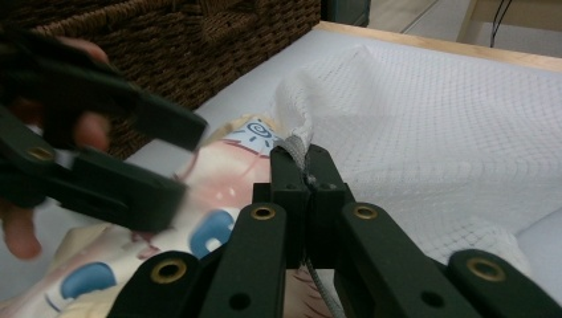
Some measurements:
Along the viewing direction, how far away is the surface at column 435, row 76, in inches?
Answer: 12.3in
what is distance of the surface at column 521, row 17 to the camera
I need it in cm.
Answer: 105.4cm
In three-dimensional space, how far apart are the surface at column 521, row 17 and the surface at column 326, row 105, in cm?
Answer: 122.8cm
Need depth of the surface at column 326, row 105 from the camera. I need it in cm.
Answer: 28.9cm
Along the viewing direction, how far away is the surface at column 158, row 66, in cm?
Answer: 26.1cm
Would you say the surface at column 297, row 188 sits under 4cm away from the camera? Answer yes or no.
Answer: No
